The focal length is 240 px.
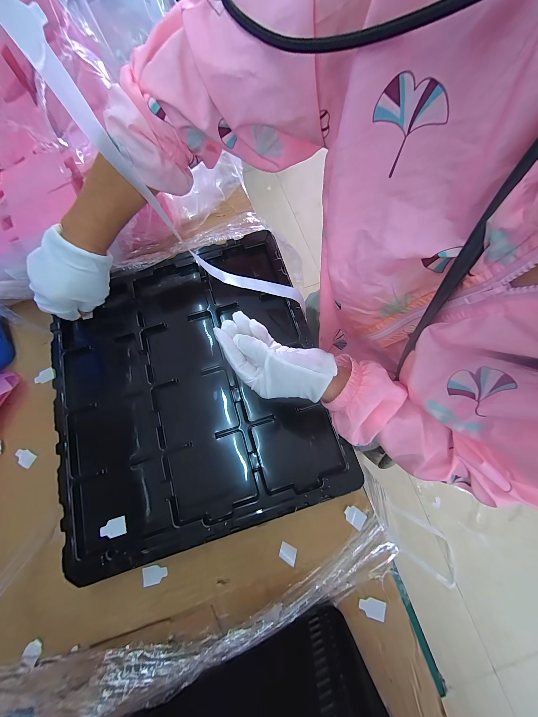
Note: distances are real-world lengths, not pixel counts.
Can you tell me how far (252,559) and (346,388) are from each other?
221 mm

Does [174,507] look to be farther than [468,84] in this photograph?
Yes

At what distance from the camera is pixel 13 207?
1.045 feet

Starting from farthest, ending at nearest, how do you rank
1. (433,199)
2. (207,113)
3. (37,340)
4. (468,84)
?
(37,340) → (207,113) → (433,199) → (468,84)

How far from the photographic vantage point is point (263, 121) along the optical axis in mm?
191

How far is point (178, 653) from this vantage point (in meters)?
0.24

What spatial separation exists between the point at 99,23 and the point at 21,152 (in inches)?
8.46

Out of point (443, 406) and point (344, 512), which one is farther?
point (344, 512)

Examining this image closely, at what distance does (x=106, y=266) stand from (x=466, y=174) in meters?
0.35

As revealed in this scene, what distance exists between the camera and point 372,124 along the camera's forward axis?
0.503 ft

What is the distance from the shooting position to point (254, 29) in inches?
6.08

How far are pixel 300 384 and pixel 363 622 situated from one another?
0.27 meters

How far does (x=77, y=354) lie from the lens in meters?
0.32

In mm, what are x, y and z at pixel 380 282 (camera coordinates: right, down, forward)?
(109, -74, 231)

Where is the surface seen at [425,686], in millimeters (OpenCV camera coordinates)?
(161, 338, 243)

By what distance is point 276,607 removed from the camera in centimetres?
23.3

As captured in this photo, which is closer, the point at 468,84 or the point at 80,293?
the point at 468,84

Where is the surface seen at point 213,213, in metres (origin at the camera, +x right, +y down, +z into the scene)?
(-0.093, -0.241, 0.392)

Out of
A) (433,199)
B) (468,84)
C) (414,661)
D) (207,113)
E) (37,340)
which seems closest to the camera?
(468,84)

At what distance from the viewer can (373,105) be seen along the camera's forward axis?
0.477 feet

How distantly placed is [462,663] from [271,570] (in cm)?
141.6

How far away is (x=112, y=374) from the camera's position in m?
0.32

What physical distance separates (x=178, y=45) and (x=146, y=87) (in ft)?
0.13
